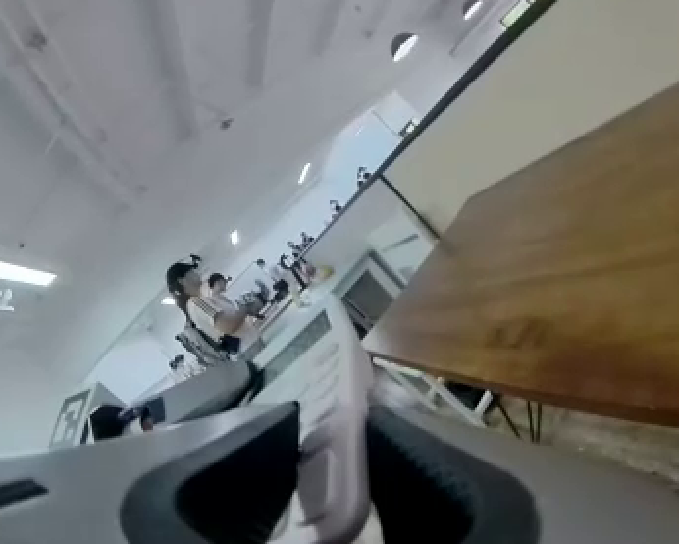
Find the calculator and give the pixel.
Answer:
[336,423]

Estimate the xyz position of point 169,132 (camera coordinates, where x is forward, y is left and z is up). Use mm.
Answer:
(3519, 2361, 1922)

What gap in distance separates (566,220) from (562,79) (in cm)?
34.2

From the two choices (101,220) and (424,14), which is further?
(424,14)

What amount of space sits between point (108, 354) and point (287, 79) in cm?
560.7

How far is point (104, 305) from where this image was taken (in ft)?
13.065

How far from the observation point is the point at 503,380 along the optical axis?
11.97 inches

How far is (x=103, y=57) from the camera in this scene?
1924 millimetres

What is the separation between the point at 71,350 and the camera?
3819 mm

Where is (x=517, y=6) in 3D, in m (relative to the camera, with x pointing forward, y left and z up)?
(3.750, -3.269, 4.769)

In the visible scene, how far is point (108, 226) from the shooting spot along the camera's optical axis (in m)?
3.591

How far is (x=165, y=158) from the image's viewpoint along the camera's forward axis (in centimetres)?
383.7

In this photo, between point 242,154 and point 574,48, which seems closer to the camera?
point 574,48

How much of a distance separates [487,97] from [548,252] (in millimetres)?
459

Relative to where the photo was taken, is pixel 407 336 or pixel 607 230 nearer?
pixel 607 230

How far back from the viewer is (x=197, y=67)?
2.958 metres

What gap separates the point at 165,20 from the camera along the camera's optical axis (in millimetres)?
2110

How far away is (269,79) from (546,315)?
17.154ft
